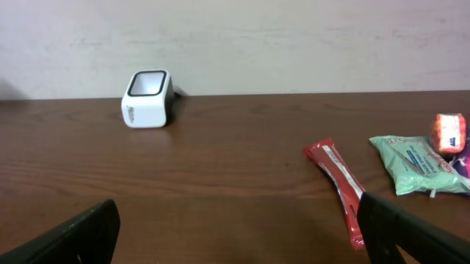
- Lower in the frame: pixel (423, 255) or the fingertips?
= Pixel (423, 255)
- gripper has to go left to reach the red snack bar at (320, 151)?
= No
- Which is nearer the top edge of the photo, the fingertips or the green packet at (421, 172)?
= The green packet at (421, 172)
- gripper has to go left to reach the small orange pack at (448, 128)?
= No
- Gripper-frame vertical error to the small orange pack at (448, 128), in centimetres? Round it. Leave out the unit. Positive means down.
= 6
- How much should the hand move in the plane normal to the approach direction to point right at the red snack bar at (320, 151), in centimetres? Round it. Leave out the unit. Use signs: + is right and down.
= 14, 11
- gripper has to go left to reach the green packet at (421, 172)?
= No
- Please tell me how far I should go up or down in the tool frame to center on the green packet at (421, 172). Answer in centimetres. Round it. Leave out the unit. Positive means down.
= 11
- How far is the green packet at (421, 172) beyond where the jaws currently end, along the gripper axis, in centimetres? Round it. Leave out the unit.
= 19
